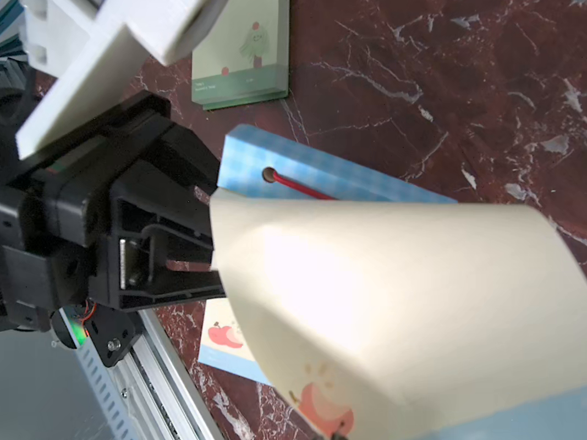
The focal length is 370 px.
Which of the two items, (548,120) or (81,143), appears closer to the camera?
(81,143)

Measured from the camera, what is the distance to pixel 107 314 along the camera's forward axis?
16.21 inches

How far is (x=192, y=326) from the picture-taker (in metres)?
0.362

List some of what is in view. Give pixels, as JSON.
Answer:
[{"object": "page", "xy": [405, 308]}]

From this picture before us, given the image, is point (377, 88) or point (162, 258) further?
point (377, 88)

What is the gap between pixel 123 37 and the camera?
12.5 cm

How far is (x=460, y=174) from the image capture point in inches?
9.20

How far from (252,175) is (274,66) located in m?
0.182

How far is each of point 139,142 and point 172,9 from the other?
0.196 ft

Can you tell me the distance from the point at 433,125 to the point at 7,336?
2.000 ft

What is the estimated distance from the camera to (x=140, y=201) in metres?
0.141

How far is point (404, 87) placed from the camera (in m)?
0.255

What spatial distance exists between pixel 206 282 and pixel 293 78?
190 millimetres

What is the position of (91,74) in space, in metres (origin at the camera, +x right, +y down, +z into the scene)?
(-0.064, -0.043, 0.129)

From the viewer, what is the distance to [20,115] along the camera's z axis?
0.160m

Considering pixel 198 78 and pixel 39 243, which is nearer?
pixel 39 243

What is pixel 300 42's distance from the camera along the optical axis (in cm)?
30.2

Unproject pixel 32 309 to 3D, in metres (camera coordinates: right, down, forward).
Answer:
(-0.096, 0.032, 0.145)
